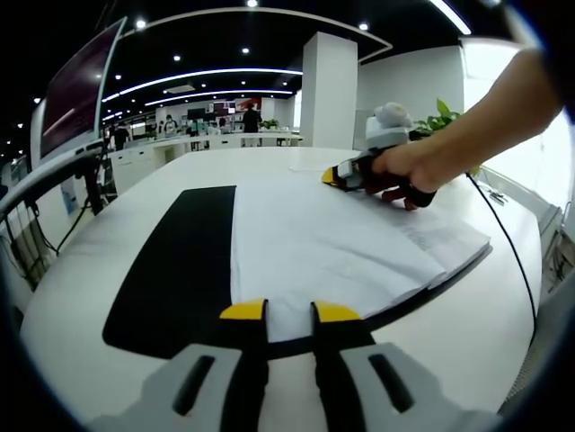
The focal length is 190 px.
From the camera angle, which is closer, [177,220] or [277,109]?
[177,220]

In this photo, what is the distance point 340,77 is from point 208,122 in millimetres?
3571

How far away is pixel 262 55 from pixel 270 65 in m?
0.498

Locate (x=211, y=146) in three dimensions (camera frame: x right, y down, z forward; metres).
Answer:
(-0.940, -0.838, 2.036)

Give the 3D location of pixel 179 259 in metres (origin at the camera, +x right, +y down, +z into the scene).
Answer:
(-0.107, 0.042, 0.158)

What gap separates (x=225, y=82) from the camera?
193.70 inches

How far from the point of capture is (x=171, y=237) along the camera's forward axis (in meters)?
0.190

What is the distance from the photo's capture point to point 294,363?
8.4cm

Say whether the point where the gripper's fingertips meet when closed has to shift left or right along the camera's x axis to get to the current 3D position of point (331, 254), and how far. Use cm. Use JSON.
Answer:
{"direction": "right", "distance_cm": 3.5}

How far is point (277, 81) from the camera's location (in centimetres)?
531.7

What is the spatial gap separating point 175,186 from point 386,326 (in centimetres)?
42.8

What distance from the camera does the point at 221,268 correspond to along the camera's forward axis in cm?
15.3

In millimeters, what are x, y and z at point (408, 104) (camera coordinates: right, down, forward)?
(1859, -1738, 2152)

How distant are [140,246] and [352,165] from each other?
0.313 metres

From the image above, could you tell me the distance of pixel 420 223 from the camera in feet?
0.714

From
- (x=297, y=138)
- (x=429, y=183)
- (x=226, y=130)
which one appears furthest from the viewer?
(x=226, y=130)

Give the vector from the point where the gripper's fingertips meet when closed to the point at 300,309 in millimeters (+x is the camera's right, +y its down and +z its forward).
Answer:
(4, 5, 2)

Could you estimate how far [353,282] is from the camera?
137mm

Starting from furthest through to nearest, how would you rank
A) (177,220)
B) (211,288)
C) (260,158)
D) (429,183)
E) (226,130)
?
(226,130) > (260,158) > (177,220) > (429,183) > (211,288)

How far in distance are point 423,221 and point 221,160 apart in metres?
0.627

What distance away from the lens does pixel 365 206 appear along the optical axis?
0.265 metres

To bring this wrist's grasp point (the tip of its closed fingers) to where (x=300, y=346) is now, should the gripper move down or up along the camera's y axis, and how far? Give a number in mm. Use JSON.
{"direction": "down", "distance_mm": 20}

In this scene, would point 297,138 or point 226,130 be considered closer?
point 297,138

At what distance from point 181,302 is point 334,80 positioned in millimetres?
3122

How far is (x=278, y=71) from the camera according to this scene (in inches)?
155.61

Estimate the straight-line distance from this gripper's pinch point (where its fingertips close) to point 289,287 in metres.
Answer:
0.020

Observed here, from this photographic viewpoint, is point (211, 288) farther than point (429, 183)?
No
